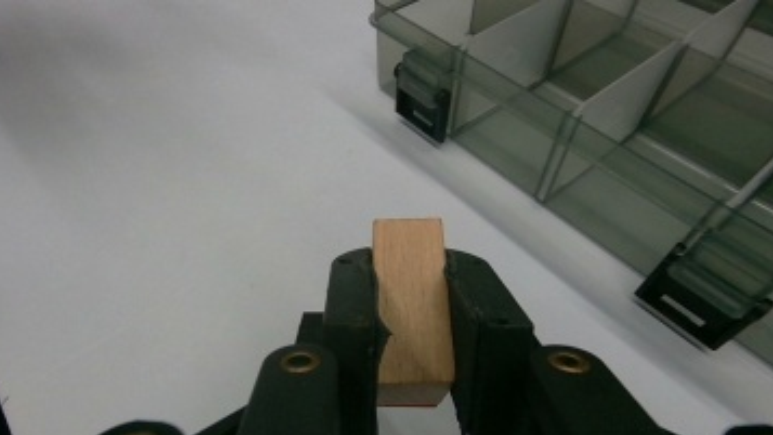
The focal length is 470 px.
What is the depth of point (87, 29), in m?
0.261
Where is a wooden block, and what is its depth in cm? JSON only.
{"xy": [408, 247], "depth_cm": 9.1}
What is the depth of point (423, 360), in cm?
8.3
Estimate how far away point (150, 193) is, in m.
0.187
